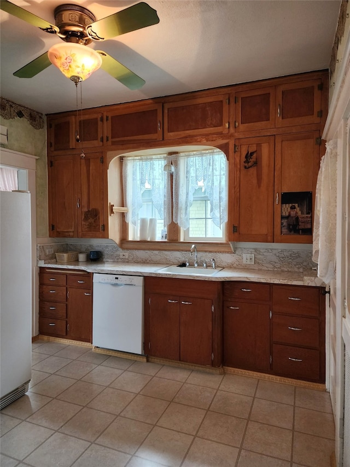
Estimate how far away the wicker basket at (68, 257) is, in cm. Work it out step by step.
Opposite edges: (55, 258), (78, 256)
Physical span ≈ 28.2 cm
Apparent span = √((78 - 55)² + (258 - 256)²) = 23 px
Focal length ≈ 300 px
Depth = focal length · physical span / apparent span = 300 · 28.2 / 23 = 367.8 cm
